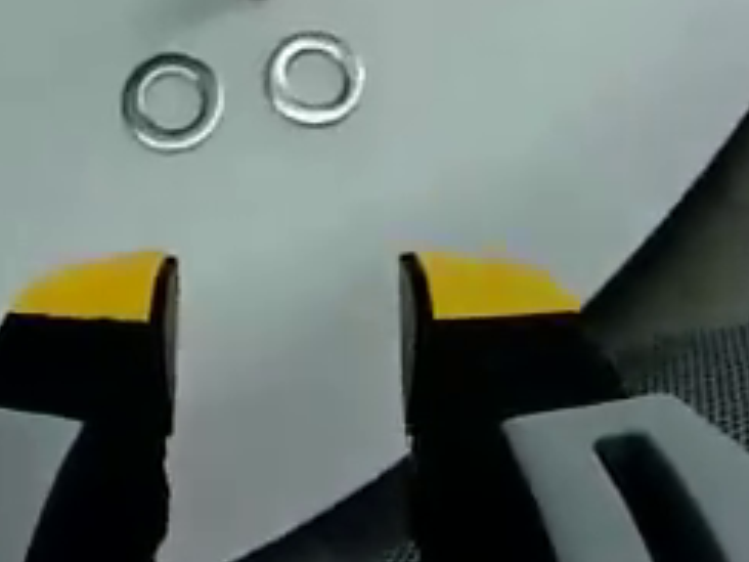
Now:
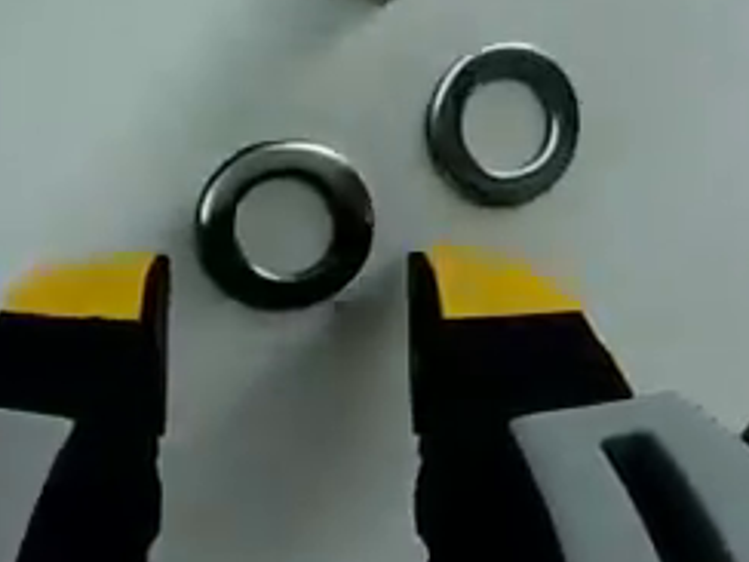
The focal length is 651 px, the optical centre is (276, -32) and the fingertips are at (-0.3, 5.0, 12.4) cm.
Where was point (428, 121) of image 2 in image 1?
[267, 67]
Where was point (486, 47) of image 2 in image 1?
[312, 31]
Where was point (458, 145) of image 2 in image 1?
[283, 85]
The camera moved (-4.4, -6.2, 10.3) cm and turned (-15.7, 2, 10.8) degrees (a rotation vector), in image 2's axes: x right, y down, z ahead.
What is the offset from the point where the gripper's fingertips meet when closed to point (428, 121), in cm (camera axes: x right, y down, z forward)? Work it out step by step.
Match in image 1: (267, 67)
Lens distortion: small
Corrected for the turn = (267, 67) rotated by (15.7, -2, -10.8) degrees = (246, -109)
Parallax in y = -109 - 121 = -230 px
Pixels from centre = -109 - (-32) = -77 px
Depth = (focal length * move down - pixels from centre * move ahead) / parallax = (651 * (-6.2) - (-77) * 10.3) / (-230) = (-4036.2 - (-793.1)) / (-230) = -3243.1 / (-230) = 14.1 cm
Right of the camera = (x - centre x) * depth / focal length = (428 - 276) * 14.1 / 651 = 3.3 cm
Down from the camera = (y - centre y) * depth / focal length = (121 - (-32)) * 14.1 / 651 = 3.3 cm
From the fingertips = (right, down, depth) - fingertips = (3.3, 3.3, 14.1) - (-0.3, 5.0, 12.4) = (3.6, -1.7, 1.7) cm
Would the fingertips close on that exact spot? no
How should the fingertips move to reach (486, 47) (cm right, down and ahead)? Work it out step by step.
Match in image 1: (312, 31)
Lens distortion: small
Corrected for the turn = (312, 31) rotated by (15.7, -2, -10.8) degrees = (284, -154)
Parallax in x = 284 - 486 = -202 px
Pixels from centre = 284 - 276 = 8 px
Depth = (focal length * move right - pixels from centre * move ahead) / parallax = (651 * (-4.4) - 8 * 10.3) / (-202) = (-2864.4 - 82.4) / (-202) = -2946.8 / (-202) = 14.6 cm
Right of the camera ~ 4.9 cm
Down from the camera ~ 1.8 cm
From the fingertips = (right, down, depth) - fingertips = (4.9, 1.8, 14.6) - (-0.3, 5.0, 12.4) = (5.2, -3.2, 2.2) cm
Would the fingertips close on that exact spot? no
